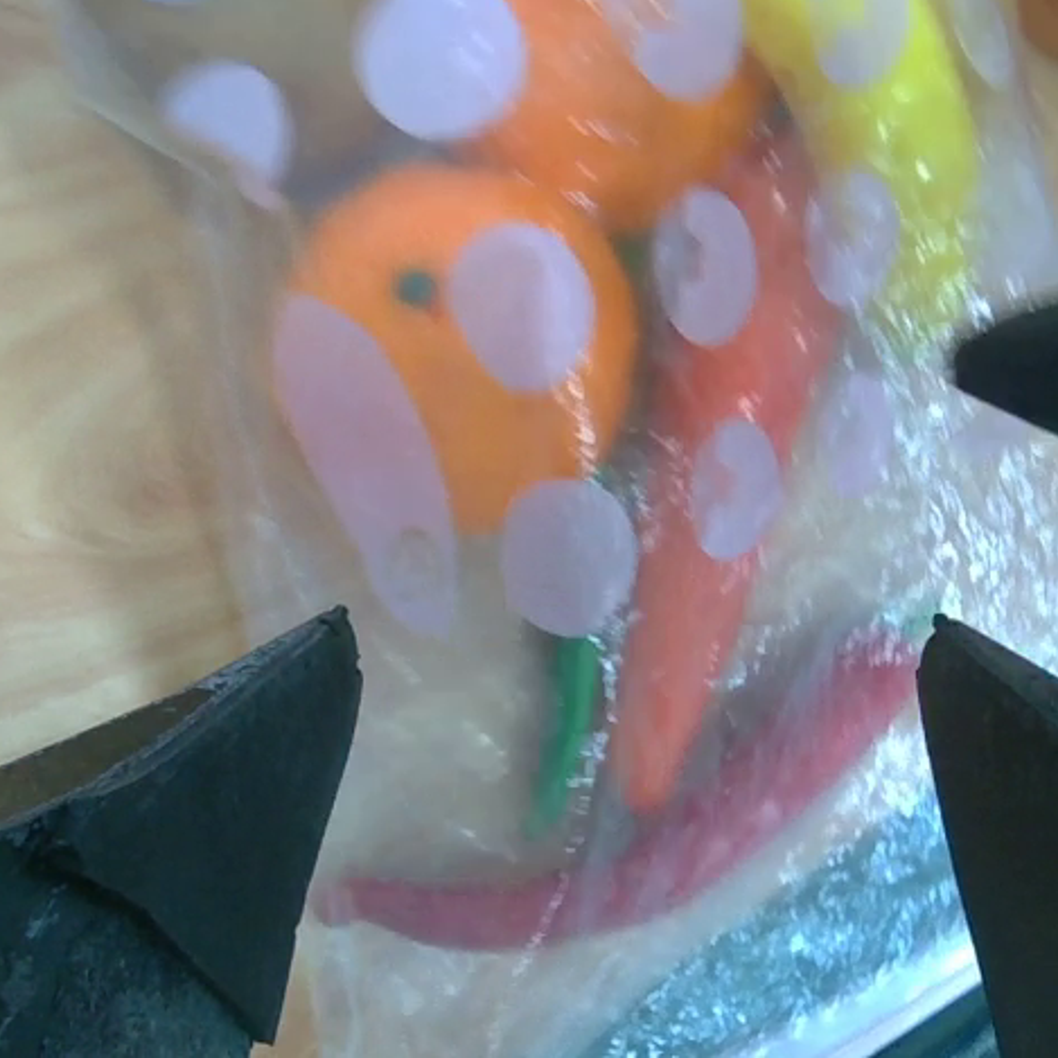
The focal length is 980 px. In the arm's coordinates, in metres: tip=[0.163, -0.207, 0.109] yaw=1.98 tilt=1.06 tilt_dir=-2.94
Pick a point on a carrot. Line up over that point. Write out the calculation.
Carrot: at (732, 393)
Where the gripper would land: (498, 643)
Error right in the picture ≈ 0.024 m
Error up in the picture ≈ 0.046 m
Picture right, in the arm's axes = (cos(yaw), sin(yaw)) = (cos(1.98), sin(1.98)) = (-0.398, 0.917)
Picture up, in the arm's axes = (-sin(yaw), cos(yaw)) = (-0.917, -0.398)
Move = error right × picture right + error up × picture up = 0.024 × (-0.398, 0.917) + 0.046 × (-0.917, -0.398) = (-0.052, 0.004) m
New position = tip + move = (0.163, -0.207) + (-0.052, 0.004) = (0.111, -0.203) m
Distance to move = √((-0.052)² + 0.004²) = 0.052 m
Lined up before the move (within 0.02 m)? 0.052 ≥ 0.02, so no
